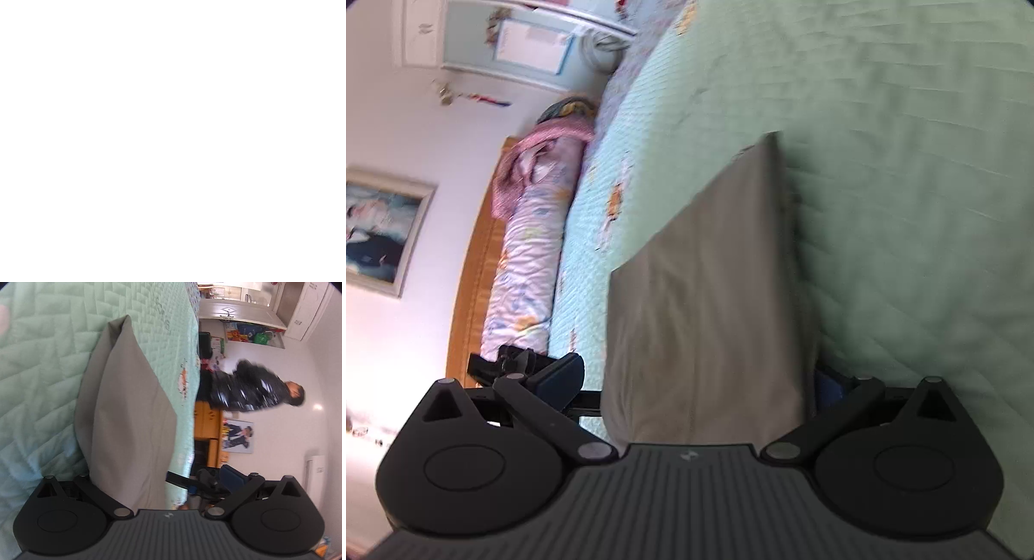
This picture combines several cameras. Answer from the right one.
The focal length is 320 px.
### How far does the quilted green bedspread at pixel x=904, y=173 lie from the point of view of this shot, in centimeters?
11.4 centimeters

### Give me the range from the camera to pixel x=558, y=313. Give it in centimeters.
97.6 centimeters

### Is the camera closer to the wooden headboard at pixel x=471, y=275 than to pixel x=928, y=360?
no

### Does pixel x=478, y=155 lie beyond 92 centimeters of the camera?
yes

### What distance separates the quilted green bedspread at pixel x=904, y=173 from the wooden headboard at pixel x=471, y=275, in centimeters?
183.0 centimeters

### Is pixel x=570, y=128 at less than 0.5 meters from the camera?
no

